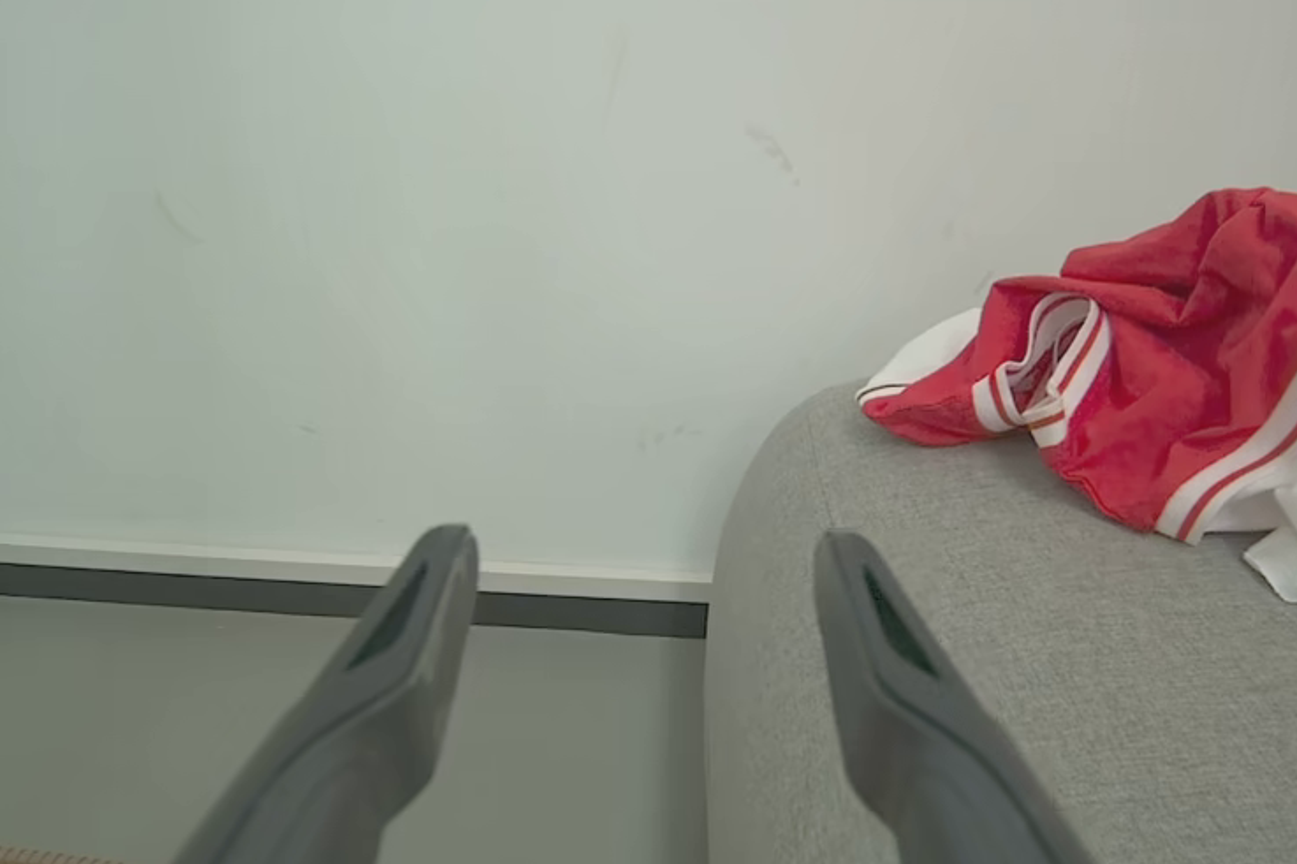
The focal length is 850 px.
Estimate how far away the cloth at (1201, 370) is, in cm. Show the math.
True size ≈ 13.3 cm
Endpoints: (1136, 527), (1277, 191)
Size in the image = sqrt((1277 - 1136)^2 + (527 - 191)^2) = 364 px
Depth = focal length * true size / size in the image = 850 * 13.3 / 364 = 31.1 cm
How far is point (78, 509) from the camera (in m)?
0.752
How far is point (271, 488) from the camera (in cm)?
73.2
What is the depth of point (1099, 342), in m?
0.366
